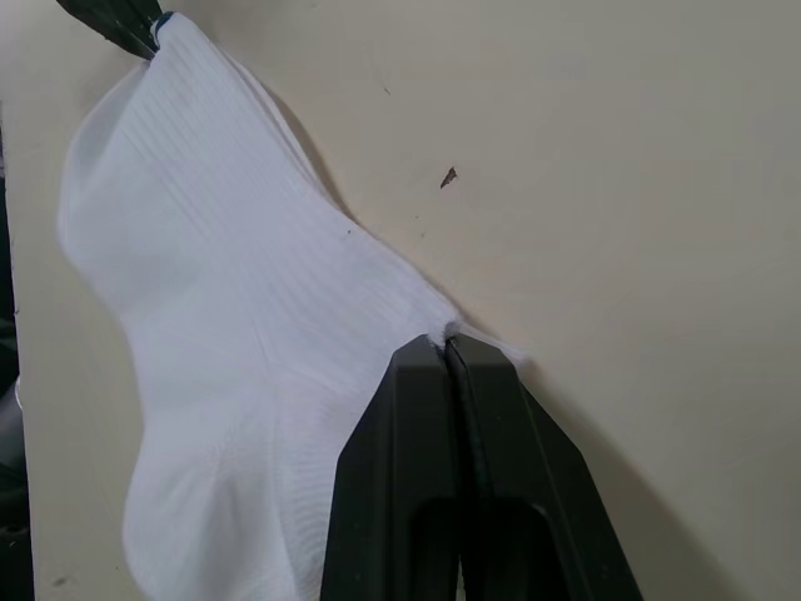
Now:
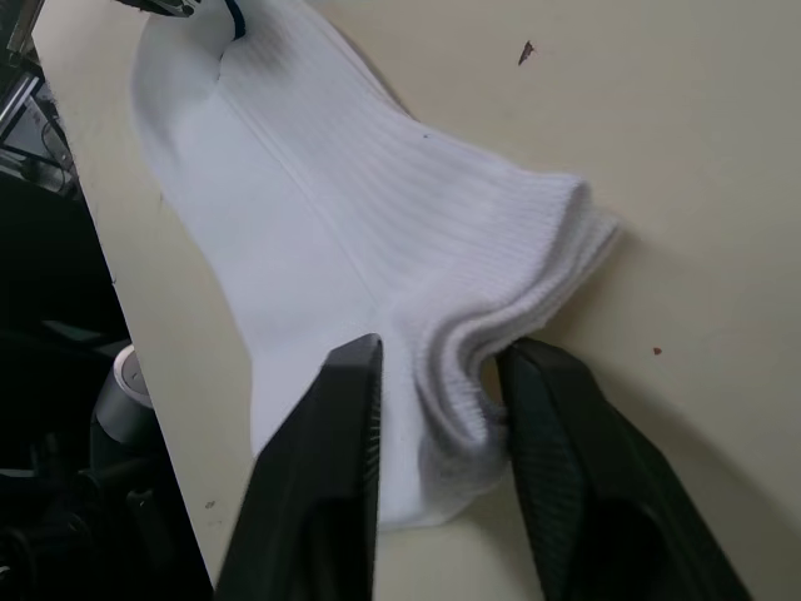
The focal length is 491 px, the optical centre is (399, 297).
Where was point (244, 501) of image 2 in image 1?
on the gripper
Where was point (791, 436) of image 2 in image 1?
out of view
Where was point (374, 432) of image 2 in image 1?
on the gripper
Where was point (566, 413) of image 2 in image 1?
on the gripper
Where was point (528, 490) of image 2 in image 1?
on the gripper
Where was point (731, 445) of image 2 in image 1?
out of view
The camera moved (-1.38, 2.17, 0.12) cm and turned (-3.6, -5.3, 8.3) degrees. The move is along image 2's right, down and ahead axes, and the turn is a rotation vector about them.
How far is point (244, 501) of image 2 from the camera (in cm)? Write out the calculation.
In image 1: it moves with the camera, so can't triangulate
Depth by eye: about 6.1 cm
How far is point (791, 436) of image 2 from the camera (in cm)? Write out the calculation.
In image 1: out of view, so can't triangulate
Depth by eye: about 8.2 cm
